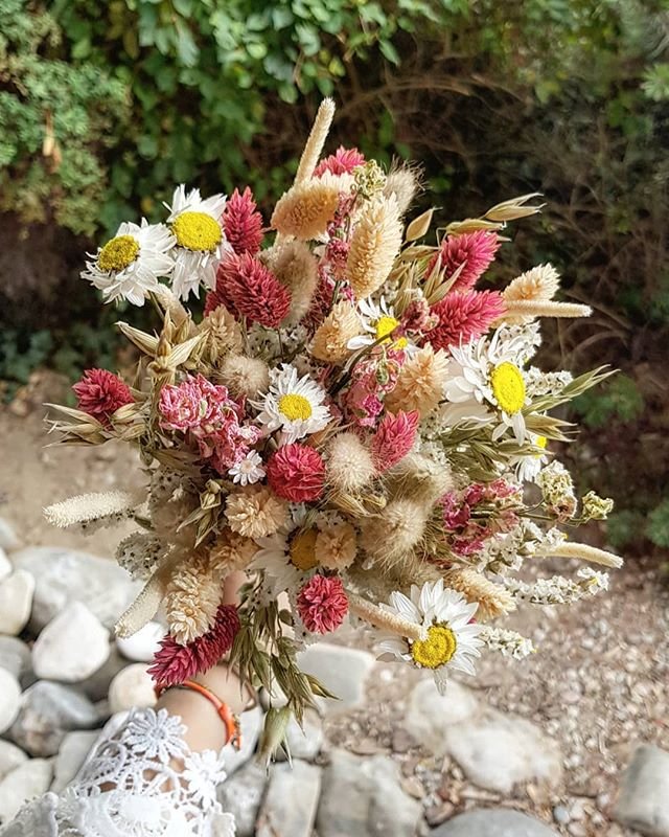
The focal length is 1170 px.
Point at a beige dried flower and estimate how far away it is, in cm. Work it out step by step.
Location: (374, 246)
Endpoints: (360, 298), (391, 195)
Span in pixels = sqrt((391 - 360)**2 + (298 - 195)**2) = 108 px
Actual span ~ 5.0 cm
Depth = focal length * actual span / span in pixels = 1170 * 5.0 / 108 = 54.2 cm
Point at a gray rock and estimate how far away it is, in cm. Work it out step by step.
Location: (75, 584)
Endpoints: (15, 566), (134, 596)
Span in pixels = sqrt((134 - 15)**2 + (596 - 566)**2) = 123 px
Actual span ~ 11.4 cm
Depth = focal length * actual span / span in pixels = 1170 * 11.4 / 123 = 108.4 cm
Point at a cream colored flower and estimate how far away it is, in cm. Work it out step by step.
Location: (255, 512)
Endpoints: (226, 509), (287, 516)
Span in pixels = sqrt((287 - 226)**2 + (516 - 509)**2) = 61 px
Actual span ~ 2.9 cm
Depth = focal length * actual span / span in pixels = 1170 * 2.9 / 61 = 55.6 cm
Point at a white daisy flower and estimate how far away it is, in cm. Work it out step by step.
Location: (195, 240)
Endpoints: (195, 296), (197, 189)
Span in pixels = sqrt((197 - 195)**2 + (296 - 189)**2) = 107 px
Actual span ~ 5.2 cm
Depth = focal length * actual span / span in pixels = 1170 * 5.2 / 107 = 56.9 cm
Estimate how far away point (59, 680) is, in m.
0.994
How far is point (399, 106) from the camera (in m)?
1.171
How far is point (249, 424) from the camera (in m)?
0.570
